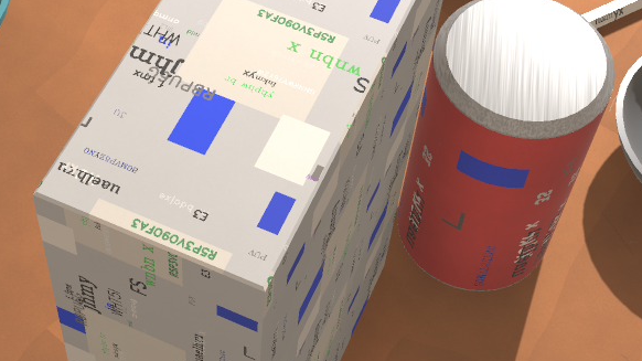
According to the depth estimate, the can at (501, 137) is 0.469 m from the camera.
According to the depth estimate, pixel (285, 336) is 0.374 m from the camera.
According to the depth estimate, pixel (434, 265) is 0.557 m from the camera.
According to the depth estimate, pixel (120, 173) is 0.331 m from the camera.
